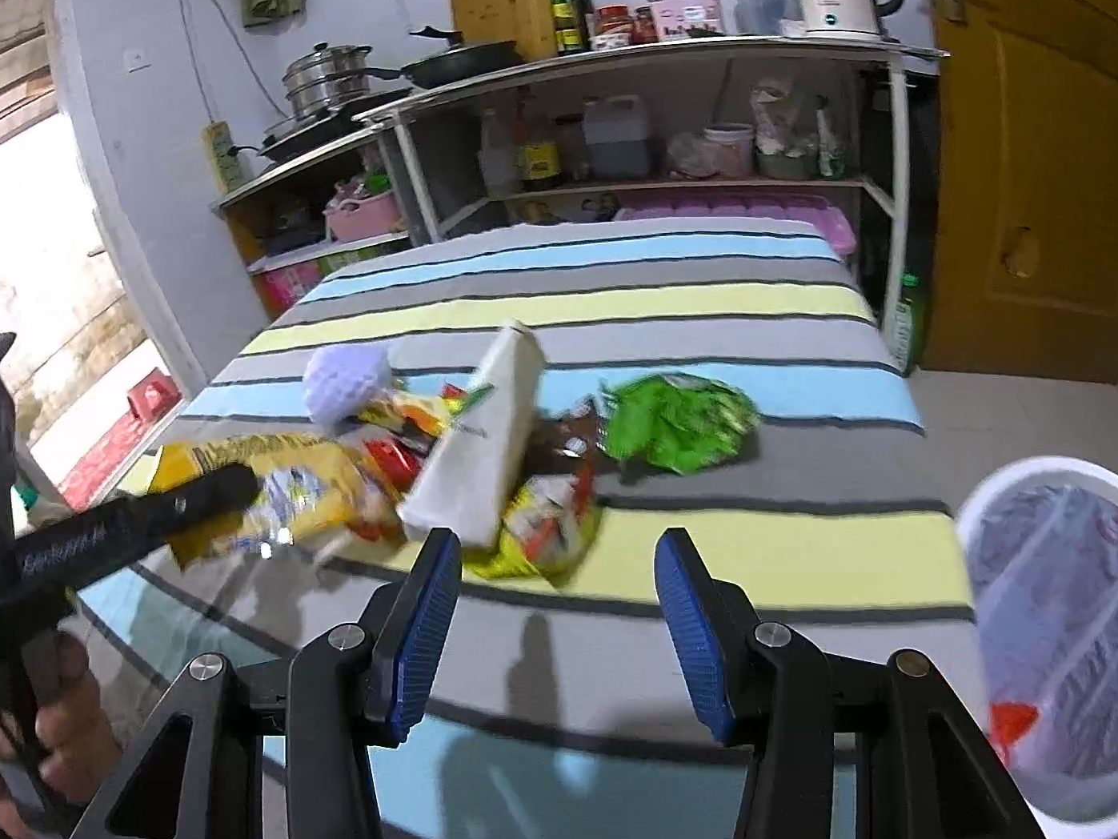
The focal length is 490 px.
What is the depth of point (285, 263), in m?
1.26
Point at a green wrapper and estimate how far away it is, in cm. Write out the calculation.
Pixel: (683, 424)
Edge pixels: (608, 408), (745, 436)
Size in the image = √((745 - 608)² + (436 - 408)²) = 140 px
Actual size ≈ 6.1 cm
Distance = focal length · actual size / size in the image = 490 · 6.1 / 140 = 21.4 cm
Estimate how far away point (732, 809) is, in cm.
10.3
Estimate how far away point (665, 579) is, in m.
0.11
